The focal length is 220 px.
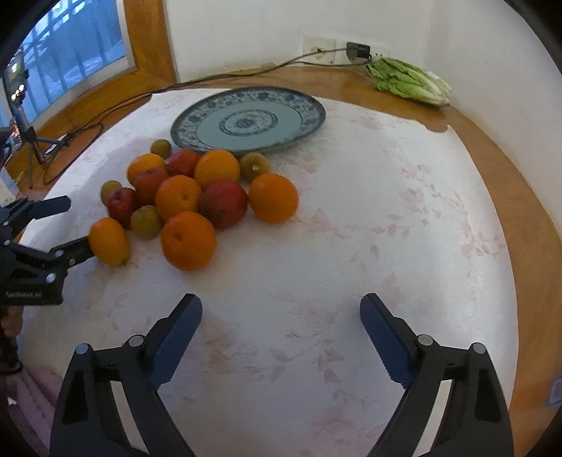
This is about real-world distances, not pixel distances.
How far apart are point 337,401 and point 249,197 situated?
13.7 cm

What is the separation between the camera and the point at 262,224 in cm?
15.2

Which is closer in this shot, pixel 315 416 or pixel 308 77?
pixel 315 416

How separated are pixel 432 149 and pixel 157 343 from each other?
0.317m

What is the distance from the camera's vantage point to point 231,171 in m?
0.152

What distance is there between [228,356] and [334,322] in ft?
0.207

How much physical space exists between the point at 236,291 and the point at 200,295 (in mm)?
23

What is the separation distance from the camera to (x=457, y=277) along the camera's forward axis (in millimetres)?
122

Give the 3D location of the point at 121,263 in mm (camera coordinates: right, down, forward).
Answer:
(-120, 20, 130)

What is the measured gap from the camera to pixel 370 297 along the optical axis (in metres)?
0.104

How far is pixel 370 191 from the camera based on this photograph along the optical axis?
0.554ft

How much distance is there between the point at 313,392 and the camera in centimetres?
9.4

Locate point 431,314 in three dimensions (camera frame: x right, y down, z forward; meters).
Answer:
(0.098, 0.052, 0.111)

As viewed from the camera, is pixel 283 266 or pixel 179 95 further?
pixel 179 95

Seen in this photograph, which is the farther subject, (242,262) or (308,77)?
(308,77)

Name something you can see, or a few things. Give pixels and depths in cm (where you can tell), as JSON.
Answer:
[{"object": "plate", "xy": [197, 120], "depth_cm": 23.0}, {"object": "orange", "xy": [109, 241], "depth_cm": 11.8}, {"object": "tripod", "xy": [32, 141]}, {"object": "white floral cloth", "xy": [386, 211], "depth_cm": 15.7}]

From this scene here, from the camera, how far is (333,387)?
9.5cm

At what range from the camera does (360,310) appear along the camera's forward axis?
114mm
